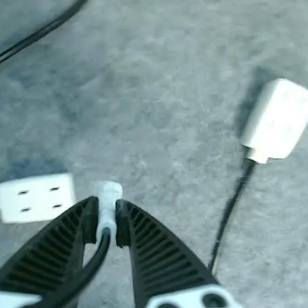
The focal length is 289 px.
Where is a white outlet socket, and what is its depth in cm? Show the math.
Location: (34, 197)
Opposite edges: (30, 177), (35, 221)
Apparent size = √((35 − 30)² + (221 − 177)²) = 44 px
Real size ≈ 3.0 cm
Distance from the camera = focal length × real size ÷ apparent size = 289 × 3.0 ÷ 44 = 19.7 cm
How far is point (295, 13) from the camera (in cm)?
20.6
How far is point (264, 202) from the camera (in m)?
0.212
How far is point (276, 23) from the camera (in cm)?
20.6
